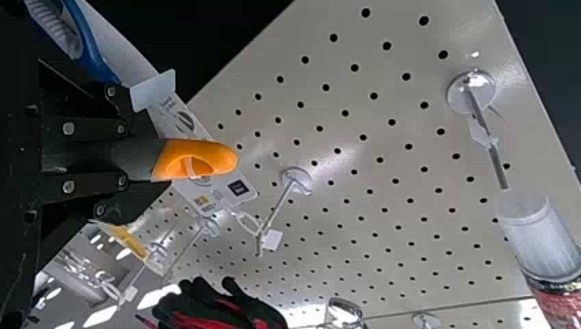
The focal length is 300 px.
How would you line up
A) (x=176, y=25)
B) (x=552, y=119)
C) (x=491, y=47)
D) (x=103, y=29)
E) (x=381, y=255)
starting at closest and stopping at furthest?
(x=103, y=29) < (x=491, y=47) < (x=552, y=119) < (x=176, y=25) < (x=381, y=255)

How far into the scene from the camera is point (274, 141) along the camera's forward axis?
303 millimetres

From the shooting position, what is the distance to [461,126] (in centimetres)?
24.4

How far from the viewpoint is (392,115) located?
10.01 inches

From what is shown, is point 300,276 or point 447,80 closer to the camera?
point 447,80

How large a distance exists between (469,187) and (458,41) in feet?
0.441

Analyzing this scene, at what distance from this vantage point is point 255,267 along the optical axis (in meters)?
0.448

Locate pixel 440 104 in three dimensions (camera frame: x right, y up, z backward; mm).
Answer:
(121, 47, -238)

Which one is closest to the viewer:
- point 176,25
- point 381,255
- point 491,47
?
point 491,47

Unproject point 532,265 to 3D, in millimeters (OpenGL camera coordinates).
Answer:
(154, -65, -187)

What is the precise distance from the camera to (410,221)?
316mm

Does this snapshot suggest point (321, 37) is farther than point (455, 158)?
No

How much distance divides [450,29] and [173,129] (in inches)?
8.26

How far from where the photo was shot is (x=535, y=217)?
0.169 meters

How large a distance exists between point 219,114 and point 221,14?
9.2 centimetres

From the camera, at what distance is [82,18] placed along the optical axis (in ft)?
0.586

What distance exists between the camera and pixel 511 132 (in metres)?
0.236

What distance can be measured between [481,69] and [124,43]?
0.812ft

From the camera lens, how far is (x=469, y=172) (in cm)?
26.5

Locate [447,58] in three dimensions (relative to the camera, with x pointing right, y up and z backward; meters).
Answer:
(0.116, 0.078, -0.218)

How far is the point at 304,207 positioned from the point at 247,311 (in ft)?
0.454

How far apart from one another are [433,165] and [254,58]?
188mm

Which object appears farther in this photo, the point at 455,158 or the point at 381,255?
the point at 381,255
